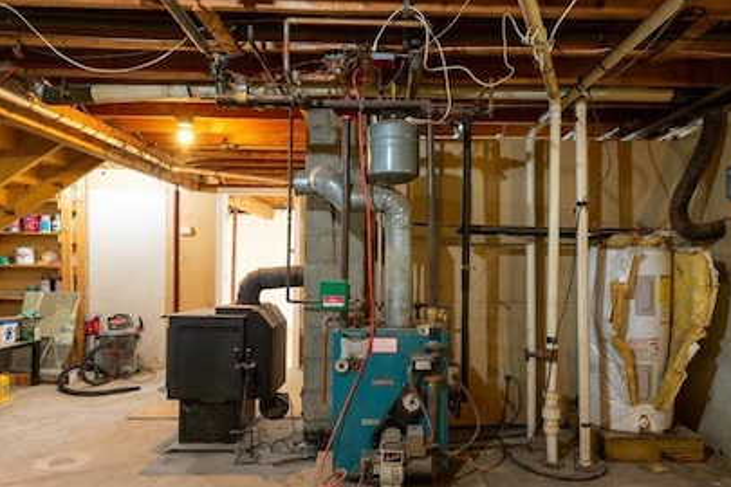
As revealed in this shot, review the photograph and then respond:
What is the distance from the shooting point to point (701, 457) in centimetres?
275

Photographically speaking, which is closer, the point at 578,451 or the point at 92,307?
the point at 578,451

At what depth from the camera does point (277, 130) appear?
411cm

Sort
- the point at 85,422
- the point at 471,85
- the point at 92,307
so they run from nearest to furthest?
1. the point at 471,85
2. the point at 85,422
3. the point at 92,307

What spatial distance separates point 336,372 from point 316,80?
157cm

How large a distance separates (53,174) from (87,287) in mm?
1376

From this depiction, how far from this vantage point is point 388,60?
8.25ft

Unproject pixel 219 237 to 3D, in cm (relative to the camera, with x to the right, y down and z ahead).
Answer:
(-175, -6, 620)

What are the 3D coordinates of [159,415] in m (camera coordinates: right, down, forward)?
(-1.54, 1.31, 3.82)

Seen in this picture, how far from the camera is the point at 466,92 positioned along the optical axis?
2.84 metres

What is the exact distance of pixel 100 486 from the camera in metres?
2.64

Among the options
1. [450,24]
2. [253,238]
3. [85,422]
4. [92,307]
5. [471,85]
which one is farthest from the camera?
[253,238]

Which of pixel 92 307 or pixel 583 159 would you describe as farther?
pixel 92 307

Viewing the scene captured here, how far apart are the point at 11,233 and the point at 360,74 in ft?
15.9

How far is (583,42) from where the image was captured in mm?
2354

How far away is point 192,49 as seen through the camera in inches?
110

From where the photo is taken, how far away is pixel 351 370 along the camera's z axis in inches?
96.9

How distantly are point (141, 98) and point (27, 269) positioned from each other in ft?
12.6

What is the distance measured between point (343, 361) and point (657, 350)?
6.18ft

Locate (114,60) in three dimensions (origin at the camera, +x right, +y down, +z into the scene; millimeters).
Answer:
(-1400, -1026, 2966)

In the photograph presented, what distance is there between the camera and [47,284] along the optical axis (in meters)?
5.55

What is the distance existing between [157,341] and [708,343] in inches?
206

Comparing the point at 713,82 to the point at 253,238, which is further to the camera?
the point at 253,238
